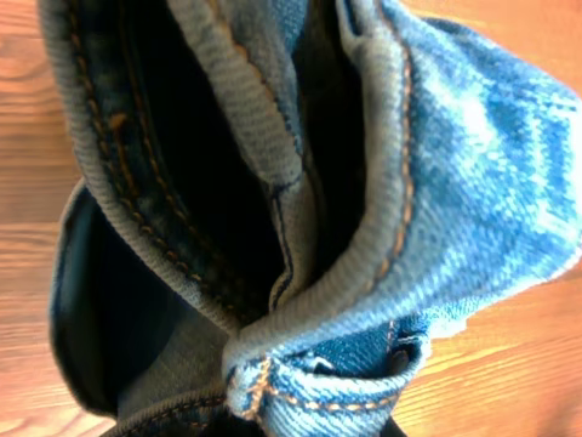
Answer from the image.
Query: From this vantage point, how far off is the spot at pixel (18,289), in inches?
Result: About 11.6 inches.
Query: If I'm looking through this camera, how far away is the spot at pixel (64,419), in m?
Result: About 0.330 metres.
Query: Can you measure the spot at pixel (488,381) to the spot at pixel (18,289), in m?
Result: About 0.494 metres.
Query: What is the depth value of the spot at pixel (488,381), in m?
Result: About 0.466 metres.
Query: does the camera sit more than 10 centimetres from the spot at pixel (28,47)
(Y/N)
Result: Y.
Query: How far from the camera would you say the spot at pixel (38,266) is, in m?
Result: About 0.293 metres.
